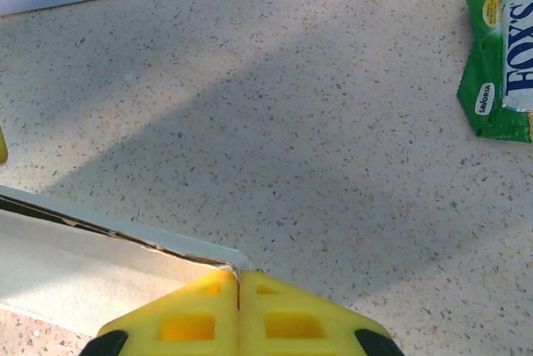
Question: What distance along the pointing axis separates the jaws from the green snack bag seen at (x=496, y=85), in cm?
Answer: ~17.7 centimeters.

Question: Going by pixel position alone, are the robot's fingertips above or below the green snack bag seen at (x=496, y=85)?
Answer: Below.

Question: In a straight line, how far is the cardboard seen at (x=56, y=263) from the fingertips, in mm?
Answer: ~52 millimeters.

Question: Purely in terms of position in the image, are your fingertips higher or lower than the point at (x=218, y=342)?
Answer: Higher.

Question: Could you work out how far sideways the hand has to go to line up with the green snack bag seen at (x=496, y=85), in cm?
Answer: Right 17.7 centimeters.

